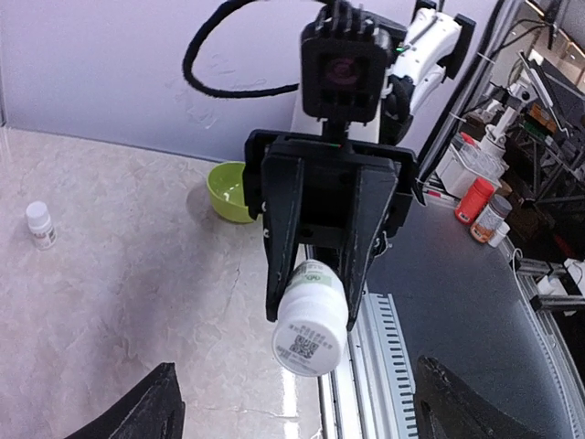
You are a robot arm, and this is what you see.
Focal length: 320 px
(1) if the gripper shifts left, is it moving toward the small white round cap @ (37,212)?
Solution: yep
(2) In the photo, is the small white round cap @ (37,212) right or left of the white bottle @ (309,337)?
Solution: left
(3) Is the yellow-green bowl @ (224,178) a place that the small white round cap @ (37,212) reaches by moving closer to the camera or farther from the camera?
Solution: farther
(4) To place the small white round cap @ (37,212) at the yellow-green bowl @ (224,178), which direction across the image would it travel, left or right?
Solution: right
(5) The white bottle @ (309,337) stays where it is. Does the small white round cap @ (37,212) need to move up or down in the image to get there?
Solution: down
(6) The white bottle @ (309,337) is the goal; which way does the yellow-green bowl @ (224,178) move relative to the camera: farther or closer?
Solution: closer
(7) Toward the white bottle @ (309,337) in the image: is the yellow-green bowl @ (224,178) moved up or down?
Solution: down
